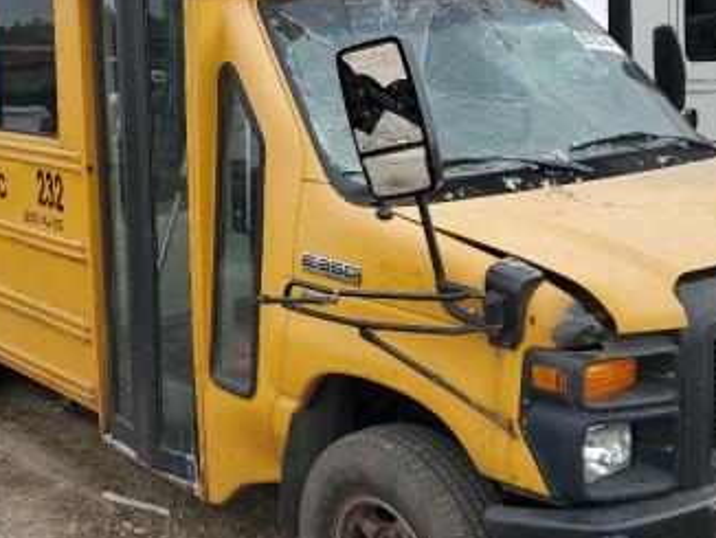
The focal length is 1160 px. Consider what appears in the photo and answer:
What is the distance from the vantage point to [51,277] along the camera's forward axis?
525cm

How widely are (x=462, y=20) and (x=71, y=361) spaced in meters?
2.34

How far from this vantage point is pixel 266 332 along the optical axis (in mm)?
3954

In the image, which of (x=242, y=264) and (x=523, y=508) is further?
(x=242, y=264)

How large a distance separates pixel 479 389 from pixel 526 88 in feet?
4.57

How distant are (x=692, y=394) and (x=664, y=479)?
244 mm

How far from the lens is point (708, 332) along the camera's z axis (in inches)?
121

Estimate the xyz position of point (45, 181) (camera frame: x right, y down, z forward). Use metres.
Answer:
(-1.38, -0.39, 5.14)

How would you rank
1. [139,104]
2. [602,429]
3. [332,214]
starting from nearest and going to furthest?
[602,429] < [332,214] < [139,104]

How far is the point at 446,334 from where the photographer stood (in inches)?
128

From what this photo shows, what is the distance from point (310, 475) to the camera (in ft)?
12.5

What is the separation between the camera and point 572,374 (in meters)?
2.97

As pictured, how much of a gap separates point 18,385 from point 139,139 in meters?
2.94

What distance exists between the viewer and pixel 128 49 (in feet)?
14.6

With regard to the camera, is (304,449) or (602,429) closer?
(602,429)

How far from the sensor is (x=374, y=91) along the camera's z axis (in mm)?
3075

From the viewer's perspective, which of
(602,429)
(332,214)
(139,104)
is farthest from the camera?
(139,104)

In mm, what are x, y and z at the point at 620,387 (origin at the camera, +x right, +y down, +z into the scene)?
(692, 313, 3055)

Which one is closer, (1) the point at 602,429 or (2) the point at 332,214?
(1) the point at 602,429

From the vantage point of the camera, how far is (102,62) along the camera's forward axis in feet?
15.4

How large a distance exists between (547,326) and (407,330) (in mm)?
457

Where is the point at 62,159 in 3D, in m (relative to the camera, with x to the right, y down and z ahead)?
(-1.25, -0.47, 4.94)

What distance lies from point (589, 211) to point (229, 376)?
148 cm
